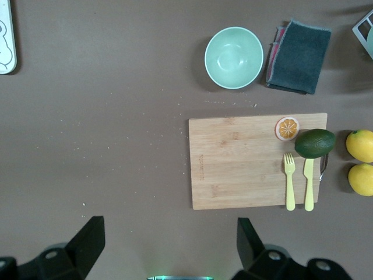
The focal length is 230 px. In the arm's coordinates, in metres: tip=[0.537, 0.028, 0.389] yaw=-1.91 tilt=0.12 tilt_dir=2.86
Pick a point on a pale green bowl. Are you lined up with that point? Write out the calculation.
Pale green bowl: at (233, 57)
Where the gripper would land: (180, 128)
Error right in the picture ≈ 0.120 m
Error up in the picture ≈ 0.159 m
Picture right, in the arm's axes = (cos(yaw), sin(yaw)) = (cos(-1.91), sin(-1.91)) = (-0.333, -0.943)
Picture up, in the arm's axes = (-sin(yaw), cos(yaw)) = (0.943, -0.333)
Move = error right · picture right + error up · picture up = 0.120 · (-0.333, -0.943) + 0.159 · (0.943, -0.333) = (0.110, -0.166) m
New position = tip + move = (0.537, 0.028) + (0.110, -0.166) = (0.647, -0.138) m
Distance to move = √(0.110² + (-0.166)²) = 0.199 m
Lined up (within 0.02 m)? 0.199 ≥ 0.02, so no
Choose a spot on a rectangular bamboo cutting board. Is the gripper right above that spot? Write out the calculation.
Rectangular bamboo cutting board: at (245, 163)
Where the gripper would land: (180, 128)
Error right in the picture ≈ 0.159 m
Error up in the picture ≈ -0.089 m
Picture right, in the arm's axes = (cos(yaw), sin(yaw)) = (cos(-1.91), sin(-1.91)) = (-0.333, -0.943)
Picture up, in the arm's axes = (-sin(yaw), cos(yaw)) = (0.943, -0.333)
Move = error right · picture right + error up · picture up = 0.159 · (-0.333, -0.943) + (-0.089) · (0.943, -0.333) = (-0.137, -0.120) m
New position = tip + move = (0.537, 0.028) + (-0.137, -0.120) = (0.400, -0.092) m
Distance to move = √((-0.137)² + (-0.120)²) = 0.182 m
Lined up (within 0.02 m)? 0.182 ≥ 0.02, so no
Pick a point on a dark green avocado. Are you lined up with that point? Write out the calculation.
Dark green avocado: at (314, 143)
Where the gripper would land: (180, 128)
Error right in the picture ≈ 0.290 m
Error up in the picture ≈ -0.025 m
Picture right, in the arm's axes = (cos(yaw), sin(yaw)) = (cos(-1.91), sin(-1.91)) = (-0.333, -0.943)
Picture up, in the arm's axes = (-sin(yaw), cos(yaw)) = (0.943, -0.333)
Move = error right · picture right + error up · picture up = 0.290 · (-0.333, -0.943) + (-0.025) · (0.943, -0.333) = (-0.120, -0.265) m
New position = tip + move = (0.537, 0.028) + (-0.120, -0.265) = (0.417, -0.237) m
Distance to move = √((-0.120)² + (-0.265)²) = 0.291 m
Lined up (within 0.02 m)? 0.291 ≥ 0.02, so no
